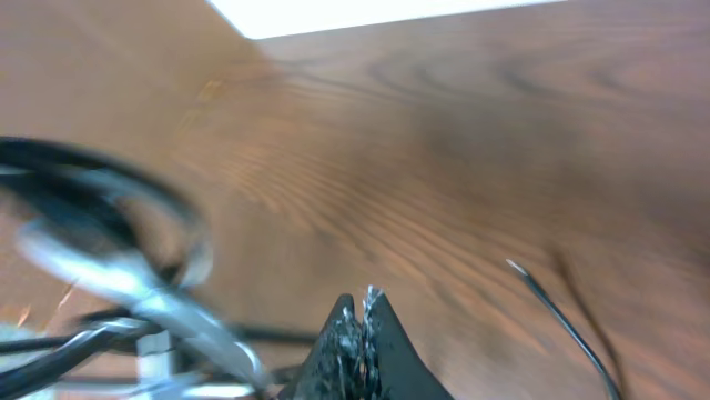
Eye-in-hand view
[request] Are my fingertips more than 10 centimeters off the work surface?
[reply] yes
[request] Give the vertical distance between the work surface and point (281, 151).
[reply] approximately 0 centimeters
